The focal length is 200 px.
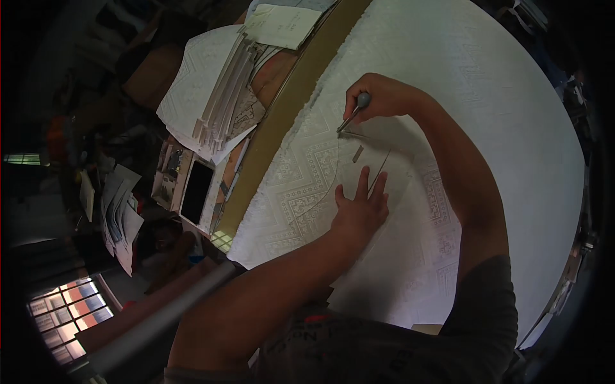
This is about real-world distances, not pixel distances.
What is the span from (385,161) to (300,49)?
34.1cm

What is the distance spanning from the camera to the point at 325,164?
0.387 metres

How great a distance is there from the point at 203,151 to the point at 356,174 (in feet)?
1.121

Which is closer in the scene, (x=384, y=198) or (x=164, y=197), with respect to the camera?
(x=384, y=198)

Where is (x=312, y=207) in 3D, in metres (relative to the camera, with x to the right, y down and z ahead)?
(0.015, 0.041, 0.393)

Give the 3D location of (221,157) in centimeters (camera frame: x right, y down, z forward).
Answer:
(-20.2, -7.3, 44.5)

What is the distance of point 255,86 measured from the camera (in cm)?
42.4

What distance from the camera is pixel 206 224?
463 millimetres

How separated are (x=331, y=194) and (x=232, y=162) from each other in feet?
0.804

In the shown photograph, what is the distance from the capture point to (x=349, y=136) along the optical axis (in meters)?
0.376

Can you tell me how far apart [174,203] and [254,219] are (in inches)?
9.90

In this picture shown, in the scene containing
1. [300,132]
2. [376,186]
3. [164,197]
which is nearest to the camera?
[376,186]

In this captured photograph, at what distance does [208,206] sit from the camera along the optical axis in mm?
458

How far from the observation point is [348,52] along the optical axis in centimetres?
36.6

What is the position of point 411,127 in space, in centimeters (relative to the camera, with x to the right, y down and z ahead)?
(22.2, -12.4, 35.1)

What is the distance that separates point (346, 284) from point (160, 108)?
58.7 centimetres

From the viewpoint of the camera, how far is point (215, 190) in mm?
454

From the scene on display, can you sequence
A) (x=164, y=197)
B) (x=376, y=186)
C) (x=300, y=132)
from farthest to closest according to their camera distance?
1. (x=164, y=197)
2. (x=300, y=132)
3. (x=376, y=186)

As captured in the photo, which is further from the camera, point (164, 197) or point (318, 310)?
point (164, 197)

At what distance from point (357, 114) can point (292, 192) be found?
0.644ft

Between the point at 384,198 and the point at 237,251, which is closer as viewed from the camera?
the point at 384,198

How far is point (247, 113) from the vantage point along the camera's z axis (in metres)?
0.423

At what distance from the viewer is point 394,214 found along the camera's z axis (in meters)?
0.362
